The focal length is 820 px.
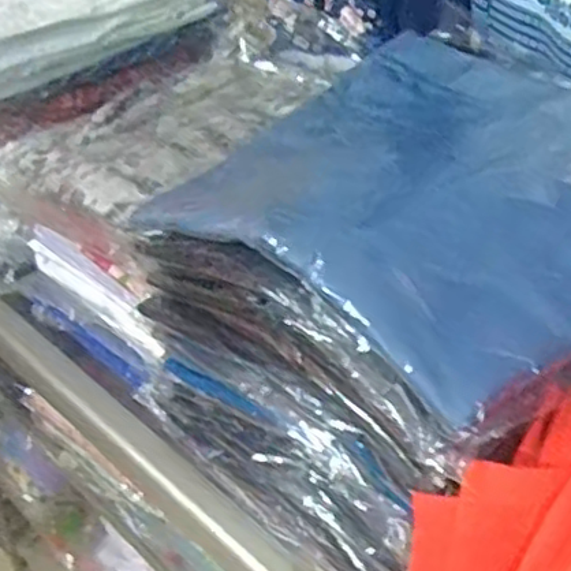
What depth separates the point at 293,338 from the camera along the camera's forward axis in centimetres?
47.2

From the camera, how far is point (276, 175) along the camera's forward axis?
1.764 ft

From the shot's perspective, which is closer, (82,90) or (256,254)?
(256,254)

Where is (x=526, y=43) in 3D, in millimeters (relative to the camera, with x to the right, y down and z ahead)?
(196, -197, 666)

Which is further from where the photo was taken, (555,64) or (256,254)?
(555,64)

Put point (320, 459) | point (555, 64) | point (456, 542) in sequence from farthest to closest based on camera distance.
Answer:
1. point (555, 64)
2. point (320, 459)
3. point (456, 542)

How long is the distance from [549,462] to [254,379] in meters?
0.19

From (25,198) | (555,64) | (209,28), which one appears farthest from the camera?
(209,28)

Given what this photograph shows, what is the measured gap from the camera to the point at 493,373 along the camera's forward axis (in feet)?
1.31

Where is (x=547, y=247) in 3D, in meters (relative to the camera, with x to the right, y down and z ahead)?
(0.147, -0.021, 0.453)

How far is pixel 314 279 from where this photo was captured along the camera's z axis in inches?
16.60

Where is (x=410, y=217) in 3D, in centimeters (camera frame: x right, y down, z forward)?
(7.2, -3.8, 46.8)

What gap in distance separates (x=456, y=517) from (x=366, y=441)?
0.220ft

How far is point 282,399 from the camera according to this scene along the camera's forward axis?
1.673 ft

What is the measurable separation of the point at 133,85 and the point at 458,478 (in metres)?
0.59

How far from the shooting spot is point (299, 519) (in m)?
0.56

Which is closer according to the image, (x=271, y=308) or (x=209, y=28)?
(x=271, y=308)

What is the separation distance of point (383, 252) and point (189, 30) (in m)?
0.56

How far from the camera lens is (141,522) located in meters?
0.87

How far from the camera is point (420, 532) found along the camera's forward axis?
1.381 feet

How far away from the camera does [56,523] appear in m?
1.13

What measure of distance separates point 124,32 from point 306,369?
50.8 centimetres

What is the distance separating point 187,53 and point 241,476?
0.52 meters
